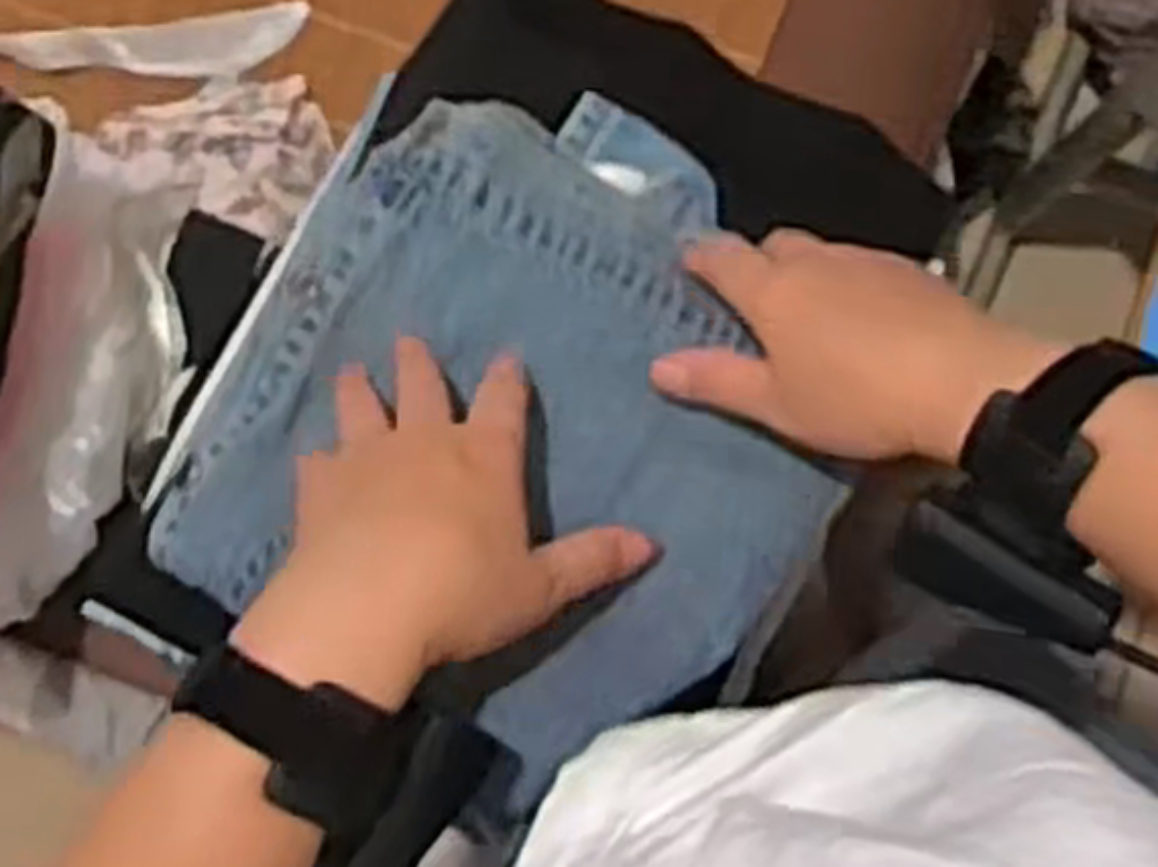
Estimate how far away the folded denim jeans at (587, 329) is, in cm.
60.0
